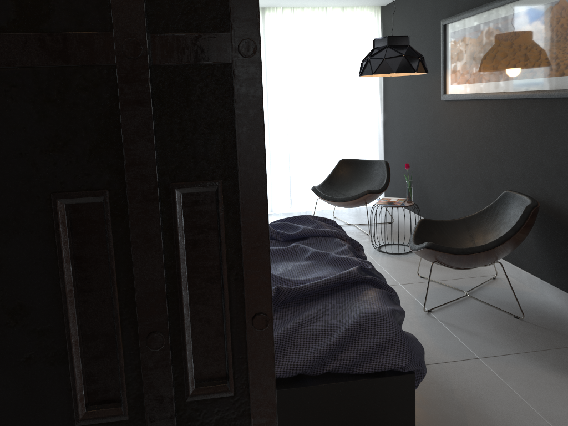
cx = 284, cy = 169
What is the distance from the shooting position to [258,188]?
60 centimetres

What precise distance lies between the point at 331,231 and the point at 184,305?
2.27 m

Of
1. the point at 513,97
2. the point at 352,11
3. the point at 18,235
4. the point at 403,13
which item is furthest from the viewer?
the point at 352,11

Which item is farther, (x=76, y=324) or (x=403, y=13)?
(x=403, y=13)

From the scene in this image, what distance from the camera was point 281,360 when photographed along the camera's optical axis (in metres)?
1.84

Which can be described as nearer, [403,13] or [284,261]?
[284,261]

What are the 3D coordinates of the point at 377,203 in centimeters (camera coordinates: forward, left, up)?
(434, -83, -31)

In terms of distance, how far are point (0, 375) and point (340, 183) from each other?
5.13 meters

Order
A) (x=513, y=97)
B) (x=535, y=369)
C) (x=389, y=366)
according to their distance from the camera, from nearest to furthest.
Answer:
1. (x=389, y=366)
2. (x=535, y=369)
3. (x=513, y=97)

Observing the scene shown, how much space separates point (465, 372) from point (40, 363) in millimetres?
2364

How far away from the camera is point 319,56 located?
235 inches

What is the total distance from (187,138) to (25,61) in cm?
19

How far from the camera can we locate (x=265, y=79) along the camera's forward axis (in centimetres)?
588

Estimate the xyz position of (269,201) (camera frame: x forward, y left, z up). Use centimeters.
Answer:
(612, 18, -40)

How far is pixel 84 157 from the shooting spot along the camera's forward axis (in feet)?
1.79

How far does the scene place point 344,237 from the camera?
2.82 metres

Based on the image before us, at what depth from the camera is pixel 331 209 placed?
6.22m

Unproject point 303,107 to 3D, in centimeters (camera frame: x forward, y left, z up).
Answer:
(602, -24, 76)

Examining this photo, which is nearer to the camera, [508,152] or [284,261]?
[284,261]

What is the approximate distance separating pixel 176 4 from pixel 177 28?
0.03m

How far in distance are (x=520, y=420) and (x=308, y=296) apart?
40.4 inches

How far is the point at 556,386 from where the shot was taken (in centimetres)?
230

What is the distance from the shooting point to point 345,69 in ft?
19.9
